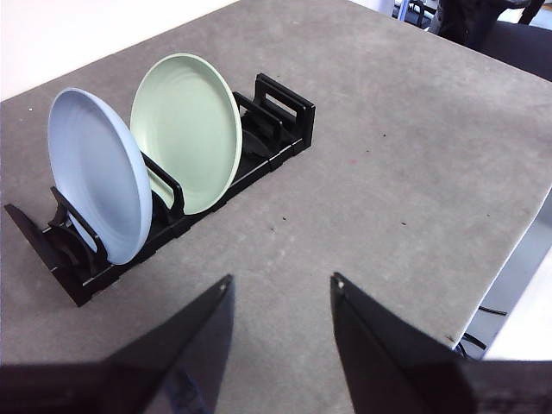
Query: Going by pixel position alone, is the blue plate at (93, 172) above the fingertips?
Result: Yes.
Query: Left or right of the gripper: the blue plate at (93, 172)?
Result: Left.
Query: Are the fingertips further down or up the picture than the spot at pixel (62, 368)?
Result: Up.
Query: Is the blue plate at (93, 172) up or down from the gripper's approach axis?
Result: Down.
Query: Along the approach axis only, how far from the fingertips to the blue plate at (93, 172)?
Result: About 349mm.
